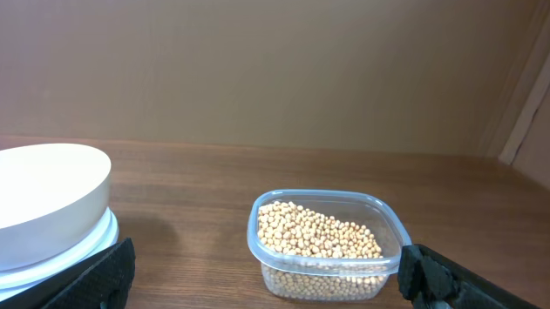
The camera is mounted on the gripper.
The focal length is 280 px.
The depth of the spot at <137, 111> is 0.600 m.
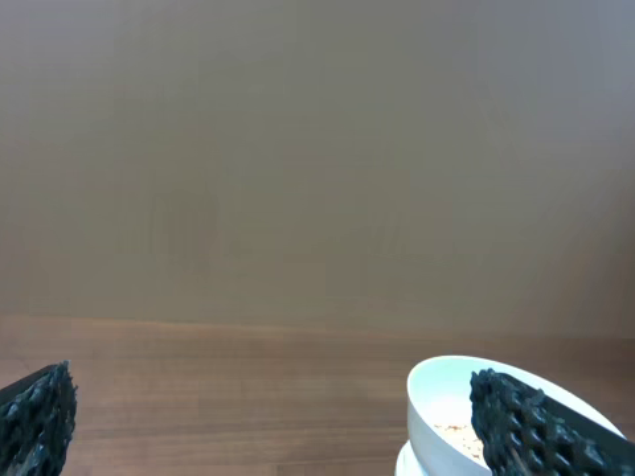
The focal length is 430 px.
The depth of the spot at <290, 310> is 0.663 m.
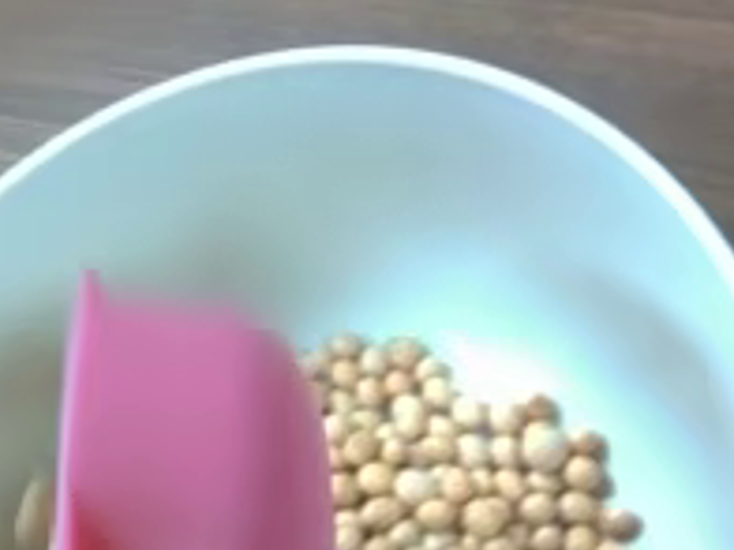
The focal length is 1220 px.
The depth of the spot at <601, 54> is 0.323 m.
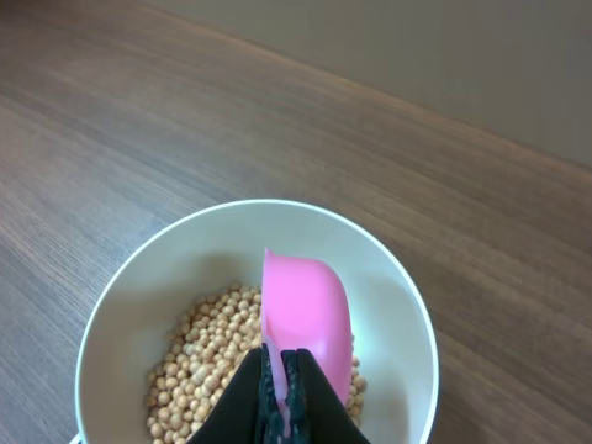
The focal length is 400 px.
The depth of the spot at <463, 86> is 0.403 m.
